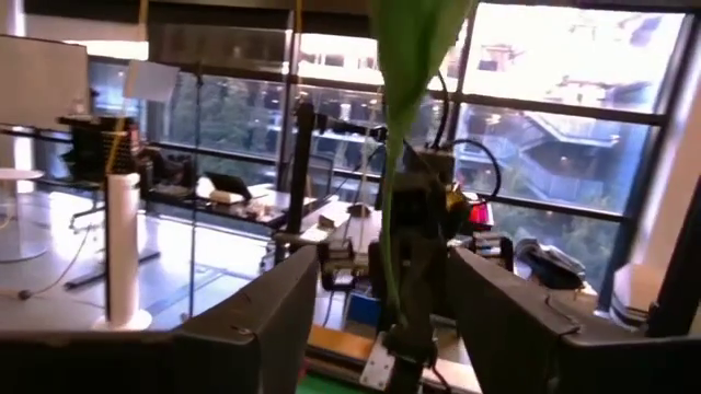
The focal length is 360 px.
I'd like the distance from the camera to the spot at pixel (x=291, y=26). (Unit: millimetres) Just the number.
3226
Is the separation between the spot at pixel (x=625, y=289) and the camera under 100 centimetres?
No
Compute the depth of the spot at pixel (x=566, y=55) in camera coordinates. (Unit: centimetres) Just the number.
293.0
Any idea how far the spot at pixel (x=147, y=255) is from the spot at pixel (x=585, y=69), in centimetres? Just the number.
420.7
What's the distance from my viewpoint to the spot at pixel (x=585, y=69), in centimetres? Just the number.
292.0
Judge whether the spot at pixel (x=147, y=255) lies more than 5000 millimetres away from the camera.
No
